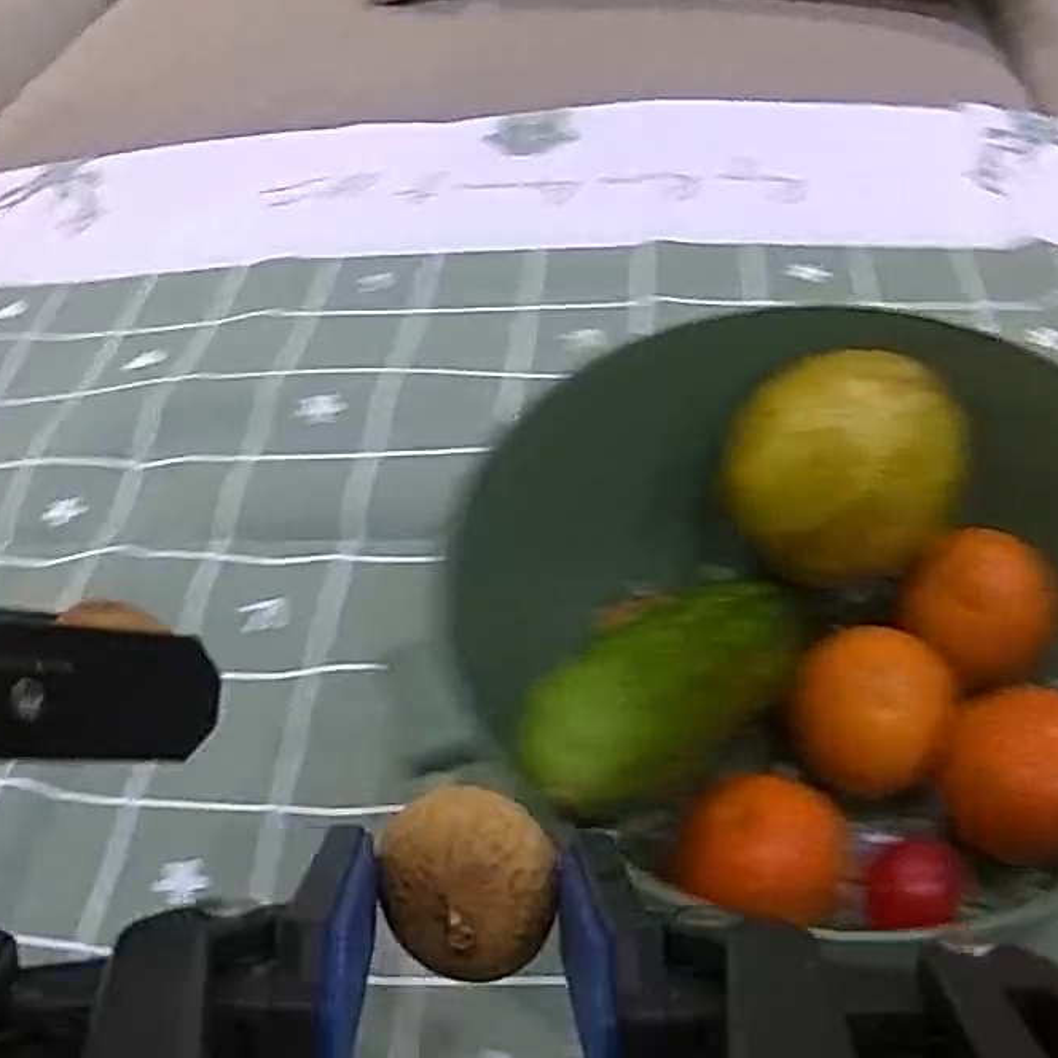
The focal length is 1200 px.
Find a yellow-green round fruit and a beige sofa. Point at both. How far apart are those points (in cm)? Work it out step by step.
Yellow-green round fruit: pixel (845, 461), depth ~ 29.4 cm
Beige sofa: pixel (571, 31), depth ~ 68.8 cm
Offset in the image plane ~ 31.2 cm
Depth offset = 68.8 - 29.4 = 39.4 cm
Straight-line distance = sqrt(offset in the image plane**2 + depth offset**2) = sqrt(31.2**2 + 39.4**2) = 50.3 cm
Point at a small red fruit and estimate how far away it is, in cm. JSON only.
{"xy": [916, 883], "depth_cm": 26.7}
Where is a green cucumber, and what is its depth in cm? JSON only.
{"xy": [658, 692], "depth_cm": 24.4}
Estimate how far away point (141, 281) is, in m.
0.557
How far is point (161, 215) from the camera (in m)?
0.605
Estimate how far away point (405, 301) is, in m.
0.507
